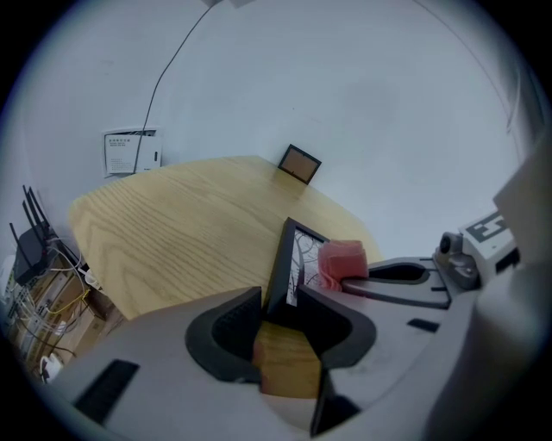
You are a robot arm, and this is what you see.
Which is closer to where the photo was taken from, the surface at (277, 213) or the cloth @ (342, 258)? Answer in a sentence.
Out of the surface at (277, 213) and the cloth @ (342, 258), closest to the camera is the cloth @ (342, 258).

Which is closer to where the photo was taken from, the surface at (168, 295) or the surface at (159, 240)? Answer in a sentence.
Out of the surface at (168, 295) and the surface at (159, 240), closest to the camera is the surface at (168, 295).

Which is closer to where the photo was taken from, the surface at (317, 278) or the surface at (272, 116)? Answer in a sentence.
Out of the surface at (317, 278) and the surface at (272, 116), closest to the camera is the surface at (317, 278).

